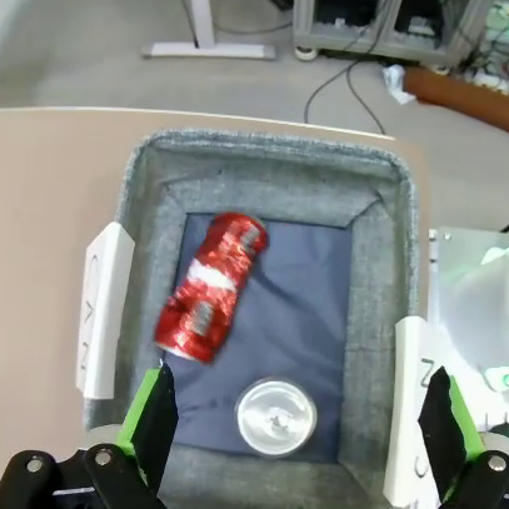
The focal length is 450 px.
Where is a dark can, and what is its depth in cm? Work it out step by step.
Location: (277, 418)
Opposite edges: (248, 390), (303, 445)
Apparent size = √((303 − 248)² + (445 − 390)²) = 78 px
True size ≈ 5.0 cm
Distance = focal length × true size / apparent size = 450 × 5.0 / 78 = 28.8 cm
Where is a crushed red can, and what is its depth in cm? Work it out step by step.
Location: (209, 285)
Opposite edges: (186, 273), (238, 297)
Apparent size = √((238 − 186)² + (297 − 273)²) = 57 px
True size ≈ 4.8 cm
Distance = focal length × true size / apparent size = 450 × 4.8 / 57 = 37.9 cm
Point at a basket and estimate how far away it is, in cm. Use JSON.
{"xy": [378, 280], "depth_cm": 38.9}
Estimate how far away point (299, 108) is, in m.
1.46
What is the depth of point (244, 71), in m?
1.49
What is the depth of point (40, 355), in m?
0.40
